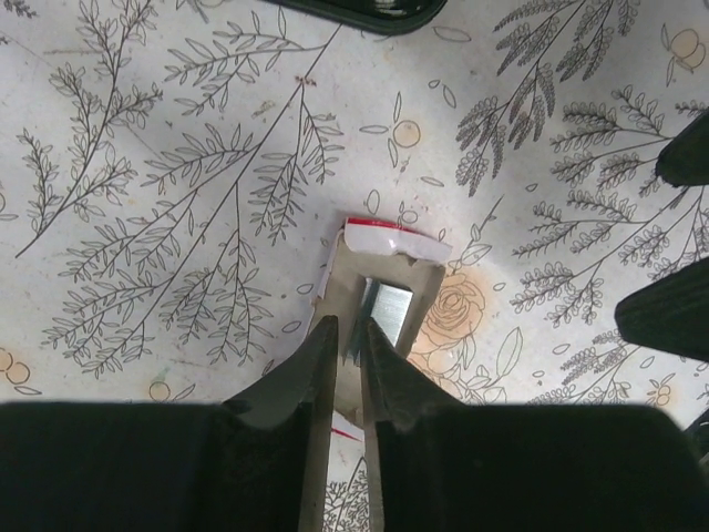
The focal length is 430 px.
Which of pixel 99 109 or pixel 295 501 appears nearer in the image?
pixel 295 501

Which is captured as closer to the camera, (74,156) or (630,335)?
(630,335)

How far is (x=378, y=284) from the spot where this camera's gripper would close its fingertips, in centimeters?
2.0

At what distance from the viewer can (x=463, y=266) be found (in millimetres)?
159

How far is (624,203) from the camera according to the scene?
157 mm

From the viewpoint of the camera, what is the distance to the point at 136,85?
0.14 m

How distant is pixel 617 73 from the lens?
0.15 m

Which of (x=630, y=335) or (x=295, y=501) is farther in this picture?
(x=630, y=335)

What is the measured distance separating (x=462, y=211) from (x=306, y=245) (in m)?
0.06

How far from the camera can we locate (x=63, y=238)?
150 mm

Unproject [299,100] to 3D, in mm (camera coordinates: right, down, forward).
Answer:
(-19, -57, 144)

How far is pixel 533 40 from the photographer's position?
0.469 feet

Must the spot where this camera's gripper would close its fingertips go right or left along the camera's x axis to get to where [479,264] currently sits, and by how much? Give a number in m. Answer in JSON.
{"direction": "right", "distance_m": 0.049}

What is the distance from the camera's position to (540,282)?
162 millimetres

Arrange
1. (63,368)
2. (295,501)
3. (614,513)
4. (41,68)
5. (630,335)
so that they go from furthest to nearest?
(63,368), (41,68), (630,335), (295,501), (614,513)

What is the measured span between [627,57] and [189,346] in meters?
0.19

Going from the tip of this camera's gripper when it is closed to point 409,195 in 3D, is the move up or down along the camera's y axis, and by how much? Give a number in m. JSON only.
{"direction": "up", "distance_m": 0.045}

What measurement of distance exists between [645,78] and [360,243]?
0.374ft

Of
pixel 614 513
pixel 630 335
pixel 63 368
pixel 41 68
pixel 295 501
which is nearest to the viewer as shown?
pixel 614 513

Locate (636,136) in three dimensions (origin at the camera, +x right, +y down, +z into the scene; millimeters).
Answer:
(99, -48, 152)

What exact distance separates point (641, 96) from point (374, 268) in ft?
0.36

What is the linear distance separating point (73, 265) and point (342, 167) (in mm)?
102

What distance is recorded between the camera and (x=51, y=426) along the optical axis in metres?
0.03

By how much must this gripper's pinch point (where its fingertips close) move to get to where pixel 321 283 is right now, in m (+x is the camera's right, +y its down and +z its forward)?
(-0.009, -0.014, 0.008)

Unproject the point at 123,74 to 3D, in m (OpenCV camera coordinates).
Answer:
(-0.076, -0.064, 0.139)

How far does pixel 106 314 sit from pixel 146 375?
0.03m

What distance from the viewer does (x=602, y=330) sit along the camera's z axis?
16.7 centimetres
